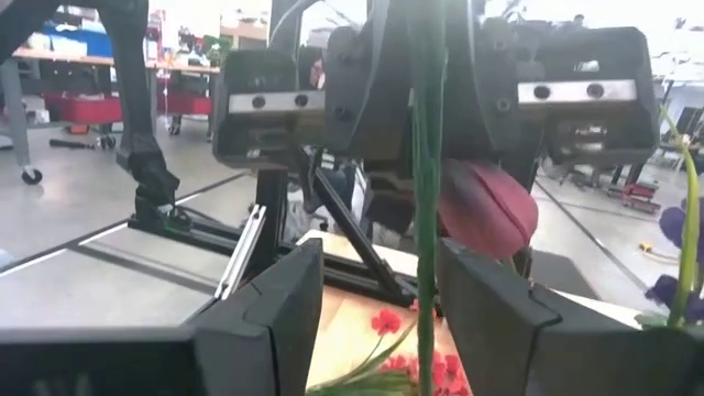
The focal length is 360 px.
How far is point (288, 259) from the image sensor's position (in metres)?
0.088

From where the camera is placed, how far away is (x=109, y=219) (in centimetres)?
231.9

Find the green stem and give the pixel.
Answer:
(427, 165)

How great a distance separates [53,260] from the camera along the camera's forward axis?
183.6cm

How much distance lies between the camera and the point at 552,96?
14.9 cm

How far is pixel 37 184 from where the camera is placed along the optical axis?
8.765 ft

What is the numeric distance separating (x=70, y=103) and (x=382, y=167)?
3.880 m

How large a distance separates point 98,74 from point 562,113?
13.652 ft

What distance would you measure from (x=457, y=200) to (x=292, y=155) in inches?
3.02

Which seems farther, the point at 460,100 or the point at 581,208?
the point at 581,208

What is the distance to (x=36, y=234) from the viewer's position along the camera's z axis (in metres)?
2.027

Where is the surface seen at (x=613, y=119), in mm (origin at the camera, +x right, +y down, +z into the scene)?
(111, -32, 150)

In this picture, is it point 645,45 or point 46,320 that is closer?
point 645,45

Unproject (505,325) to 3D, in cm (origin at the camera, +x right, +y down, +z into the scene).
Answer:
(3.0, 2.5, 7.0)

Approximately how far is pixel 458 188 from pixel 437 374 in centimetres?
30.8

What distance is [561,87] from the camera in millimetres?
149

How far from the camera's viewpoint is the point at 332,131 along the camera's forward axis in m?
0.143

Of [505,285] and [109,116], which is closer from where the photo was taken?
[505,285]
